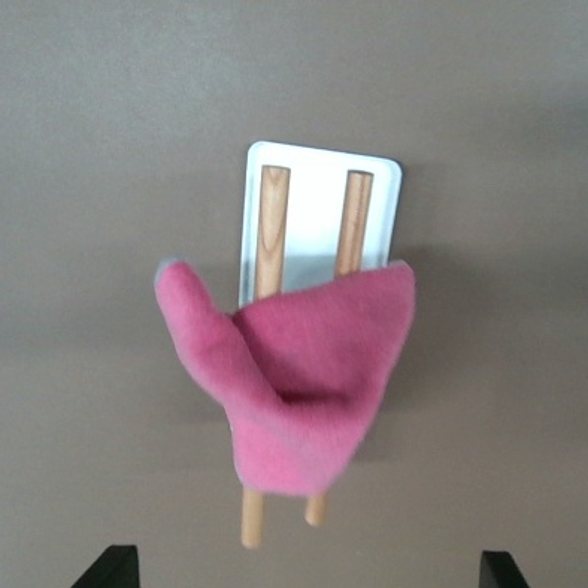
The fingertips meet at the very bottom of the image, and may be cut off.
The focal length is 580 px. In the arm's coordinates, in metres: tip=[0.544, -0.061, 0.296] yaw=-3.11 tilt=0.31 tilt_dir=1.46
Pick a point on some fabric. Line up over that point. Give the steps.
Fabric: pixel (297, 366)
Spot straight below the gripper: (336, 381)
Error right in the image ≈ -0.020 m
Error up in the image ≈ 0.006 m
Image right, in the arm's axes = (cos(yaw), sin(yaw)) = (cos(-3.11), sin(-3.11)) = (-1.000, -0.032)
Image up, in the arm's axes = (-sin(yaw), cos(yaw)) = (0.032, -1.000)
Move = error right × image right + error up × image up = -0.020 × (-1.000, -0.032) + 0.006 × (0.032, -1.000) = (0.020, -0.005) m
Goal = tip + move = (0.544, -0.061) + (0.020, -0.005) = (0.564, -0.066) m
Length of the move = √(0.020² + (-0.005)²) = 0.021 m
Lined up before the move (within 0.02 m)? 0.021 ≥ 0.02, so no
